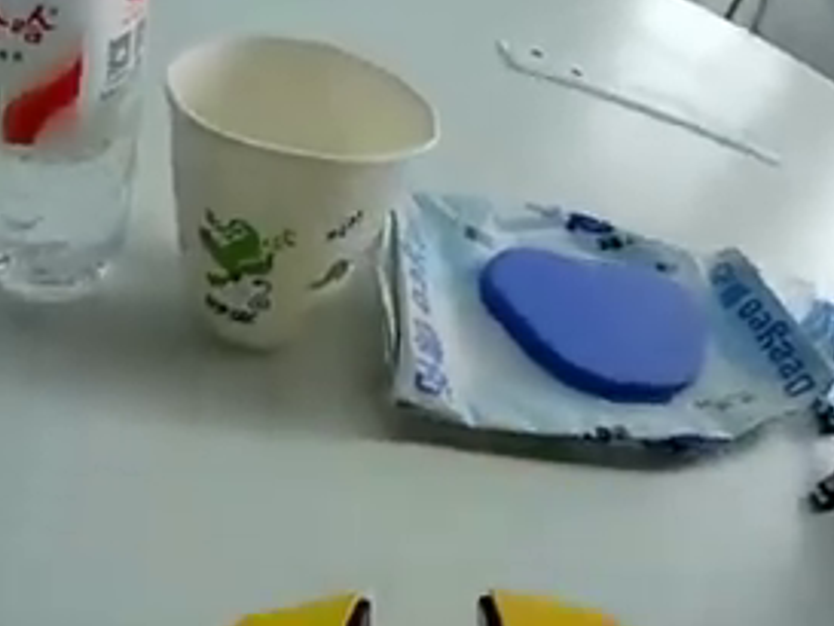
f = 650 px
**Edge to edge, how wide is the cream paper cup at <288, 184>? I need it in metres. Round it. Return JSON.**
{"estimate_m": 0.06}

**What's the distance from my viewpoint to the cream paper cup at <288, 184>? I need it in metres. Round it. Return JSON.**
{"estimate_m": 0.15}

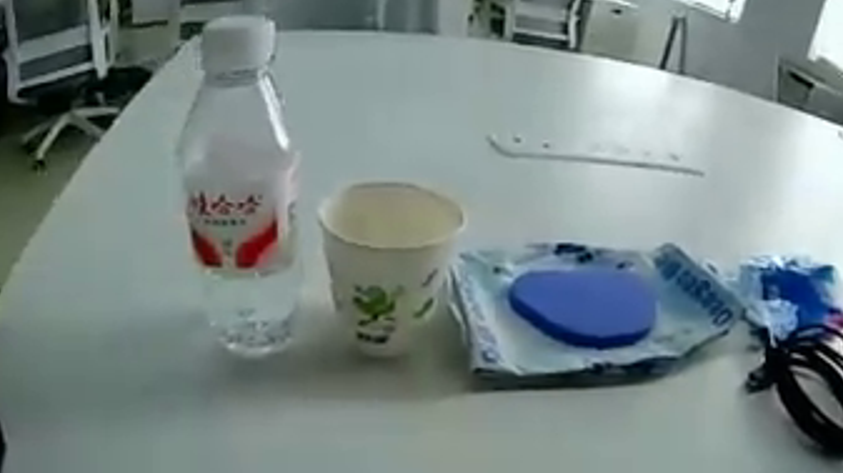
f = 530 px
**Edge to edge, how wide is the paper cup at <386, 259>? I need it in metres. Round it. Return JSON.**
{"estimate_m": 0.06}

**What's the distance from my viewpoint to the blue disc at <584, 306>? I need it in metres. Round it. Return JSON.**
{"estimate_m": 0.34}

